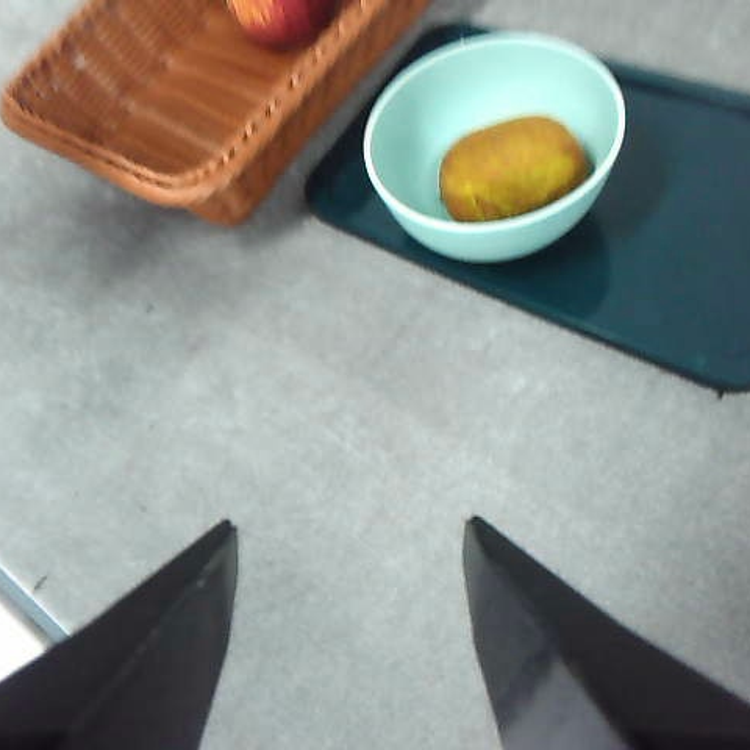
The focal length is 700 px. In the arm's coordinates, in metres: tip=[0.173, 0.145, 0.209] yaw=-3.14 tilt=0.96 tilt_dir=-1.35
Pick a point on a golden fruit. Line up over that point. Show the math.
Golden fruit: pixel (514, 167)
Going straight down, the gripper lands at: (484, 691)
Offset right in the image ≈ 0.041 m
Offset up in the image ≈ 0.220 m
Image right, in the arm's axes = (cos(yaw), sin(yaw)) = (cos(-3.14), sin(-3.14)) = (-1.000, -0.002)
Image up, in the arm's axes = (-sin(yaw), cos(yaw)) = (0.002, -1.000)
Move = offset right · image right + offset up · image up = 0.041 · (-1.000, -0.002) + 0.220 · (0.002, -1.000) = (-0.041, -0.220) m
New position = tip + move = (0.173, 0.145) + (-0.041, -0.220) = (0.132, -0.075) m
Length of the move = √((-0.041)² + (-0.220)²) = 0.224 m
Lined up before moving (within 0.02 m)? 0.224 ≥ 0.02, so no
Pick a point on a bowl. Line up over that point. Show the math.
Bowl: pixel (491, 236)
Going straight down, the gripper lands at: (484, 691)
Offset right in the image ≈ 0.026 m
Offset up in the image ≈ 0.181 m
Image right, in the arm's axes = (cos(yaw), sin(yaw)) = (cos(-3.14), sin(-3.14)) = (-1.000, -0.002)
Image up, in the arm's axes = (-sin(yaw), cos(yaw)) = (0.002, -1.000)
Move = offset right · image right + offset up · image up = 0.026 · (-1.000, -0.002) + 0.181 · (0.002, -1.000) = (-0.026, -0.181) m
New position = tip + move = (0.173, 0.145) + (-0.026, -0.181) = (0.147, -0.036) m
Length of the move = √((-0.026)² + (-0.181)²) = 0.183 m
Lined up before moving (within 0.02 m)? 0.183 ≥ 0.02, so no
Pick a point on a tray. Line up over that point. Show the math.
Tray: pixel (710, 266)
Going straight down, the gripper lands at: (484, 691)
Offset right in the image ≈ 0.123 m
Offset up in the image ≈ 0.181 m
Image right, in the arm's axes = (cos(yaw), sin(yaw)) = (cos(-3.14), sin(-3.14)) = (-1.000, -0.002)
Image up, in the arm's axes = (-sin(yaw), cos(yaw)) = (0.002, -1.000)
Move = offset right · image right + offset up · image up = 0.123 · (-1.000, -0.002) + 0.181 · (0.002, -1.000) = (-0.123, -0.181) m
New position = tip + move = (0.173, 0.145) + (-0.123, -0.181) = (0.050, -0.036) m
Length of the move = √((-0.123)² + (-0.181)²) = 0.219 m
Lined up before moving (within 0.02 m)? 0.219 ≥ 0.02, so no
